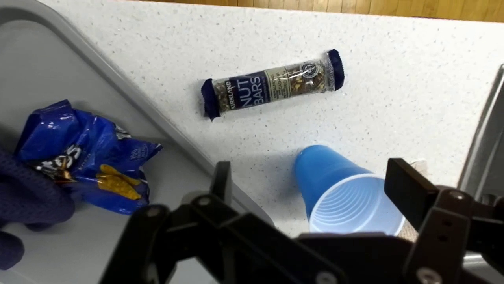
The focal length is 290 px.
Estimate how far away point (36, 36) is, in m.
0.276
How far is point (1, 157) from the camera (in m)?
0.249
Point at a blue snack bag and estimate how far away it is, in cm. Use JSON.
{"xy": [74, 146], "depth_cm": 26.8}
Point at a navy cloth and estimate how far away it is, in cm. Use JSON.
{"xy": [37, 205], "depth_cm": 26.4}
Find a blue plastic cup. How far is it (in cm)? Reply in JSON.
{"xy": [351, 207], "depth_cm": 30.8}
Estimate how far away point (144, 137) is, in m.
0.325
